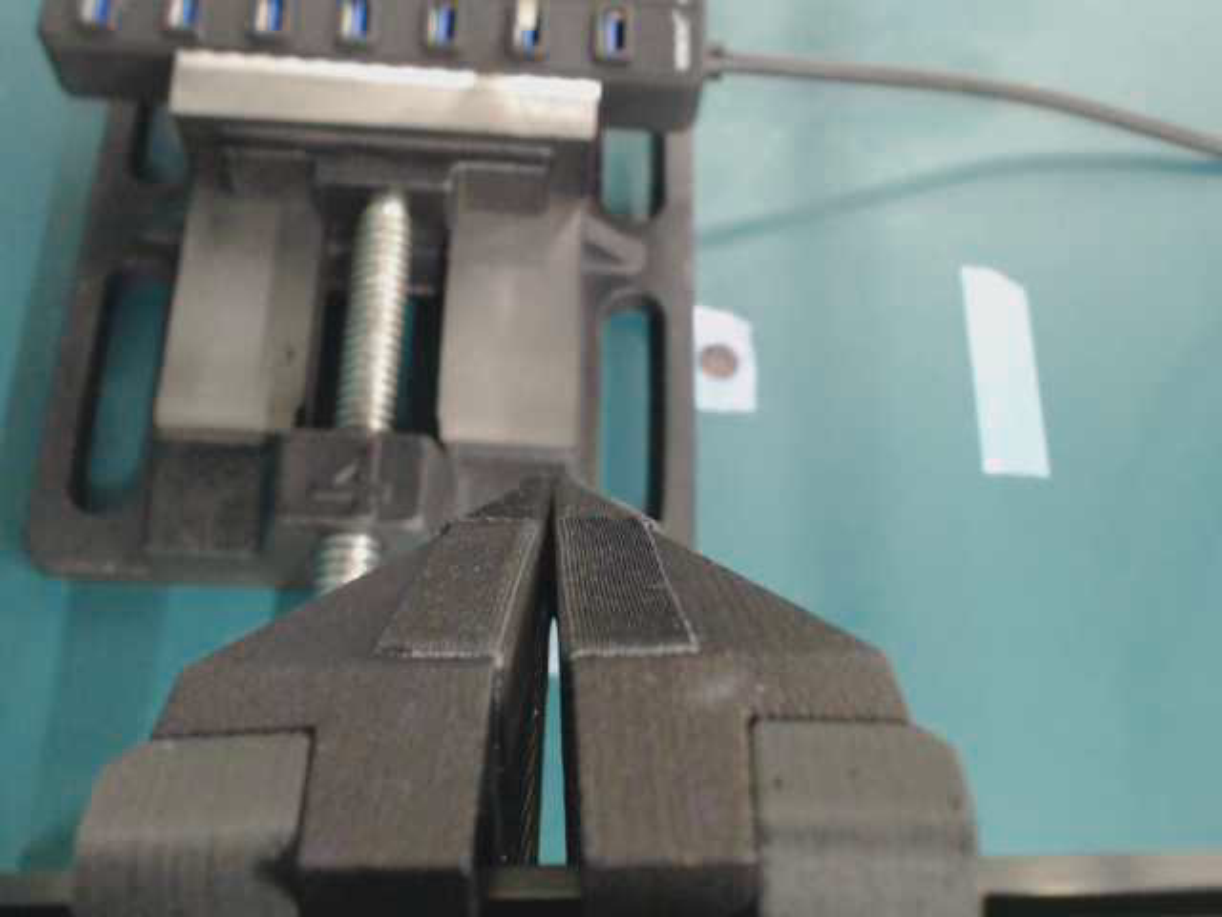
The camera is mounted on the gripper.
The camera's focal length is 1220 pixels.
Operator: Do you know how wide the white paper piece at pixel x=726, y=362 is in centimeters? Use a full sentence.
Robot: The true width of the white paper piece at pixel x=726, y=362 is 1.6 cm.
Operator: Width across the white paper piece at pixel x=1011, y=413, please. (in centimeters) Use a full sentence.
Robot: A grasp on the white paper piece at pixel x=1011, y=413 requires a jaw opening of about 1.8 cm.
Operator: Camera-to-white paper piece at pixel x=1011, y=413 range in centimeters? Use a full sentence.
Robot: The distance from the camera to the white paper piece at pixel x=1011, y=413 is 32.2 cm.
